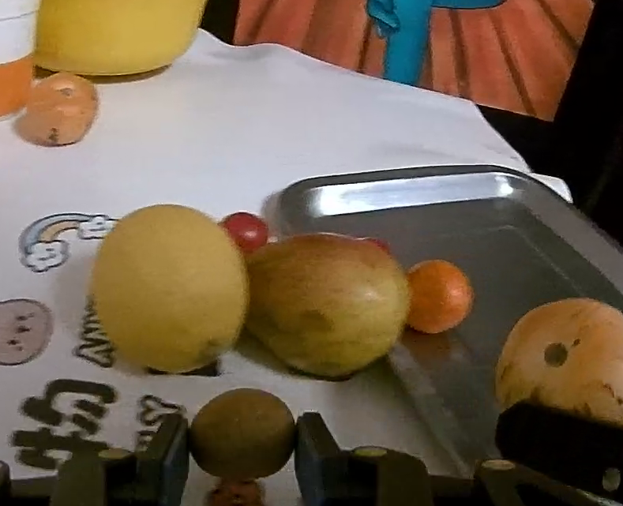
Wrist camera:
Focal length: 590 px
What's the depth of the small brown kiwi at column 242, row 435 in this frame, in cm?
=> 14.1 cm
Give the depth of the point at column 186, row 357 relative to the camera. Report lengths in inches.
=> 7.3 in
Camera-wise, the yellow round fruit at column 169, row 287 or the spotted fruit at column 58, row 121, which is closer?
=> the yellow round fruit
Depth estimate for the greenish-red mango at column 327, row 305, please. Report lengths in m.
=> 0.195 m
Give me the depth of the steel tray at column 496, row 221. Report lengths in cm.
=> 36.1 cm
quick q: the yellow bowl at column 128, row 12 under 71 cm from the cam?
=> yep
